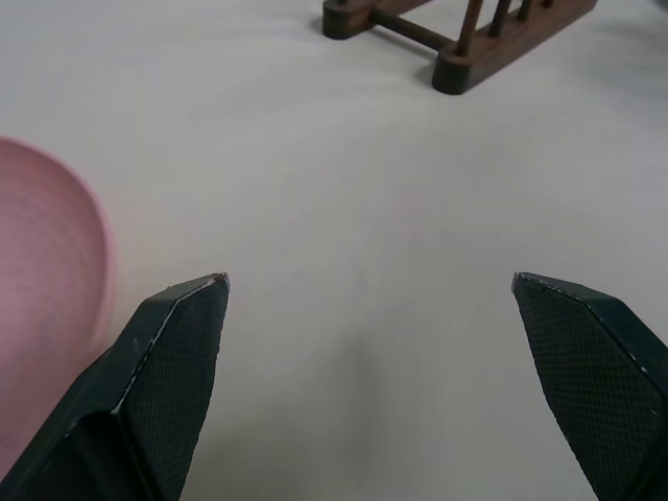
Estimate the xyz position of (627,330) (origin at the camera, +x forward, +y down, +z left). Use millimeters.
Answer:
(68, 13, -49)

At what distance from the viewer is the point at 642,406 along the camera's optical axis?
6.0 cm

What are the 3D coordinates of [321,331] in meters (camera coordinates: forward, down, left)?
(0.150, 0.028, 0.005)

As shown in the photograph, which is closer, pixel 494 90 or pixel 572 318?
pixel 572 318

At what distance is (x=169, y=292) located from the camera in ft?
0.267

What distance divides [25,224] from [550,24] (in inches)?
14.02

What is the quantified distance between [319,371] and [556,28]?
12.90 inches

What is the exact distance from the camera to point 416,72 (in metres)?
0.270

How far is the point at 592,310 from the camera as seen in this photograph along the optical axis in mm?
73

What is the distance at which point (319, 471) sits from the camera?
4.44 inches

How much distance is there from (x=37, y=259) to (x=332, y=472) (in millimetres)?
141

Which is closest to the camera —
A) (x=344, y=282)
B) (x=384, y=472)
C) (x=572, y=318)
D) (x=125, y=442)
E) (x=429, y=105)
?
(x=125, y=442)

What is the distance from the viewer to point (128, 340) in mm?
65

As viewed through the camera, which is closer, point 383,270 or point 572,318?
point 572,318

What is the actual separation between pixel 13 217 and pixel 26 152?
0.029 meters

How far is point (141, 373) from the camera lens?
6.0 cm

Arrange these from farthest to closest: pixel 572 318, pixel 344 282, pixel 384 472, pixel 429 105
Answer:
pixel 429 105 > pixel 344 282 > pixel 384 472 > pixel 572 318

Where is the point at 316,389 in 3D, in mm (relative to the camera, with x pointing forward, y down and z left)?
(133, 44, 6)

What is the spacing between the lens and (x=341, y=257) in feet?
0.568

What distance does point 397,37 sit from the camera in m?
0.298

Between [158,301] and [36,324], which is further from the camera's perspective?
[36,324]

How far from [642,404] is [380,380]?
8.6 centimetres
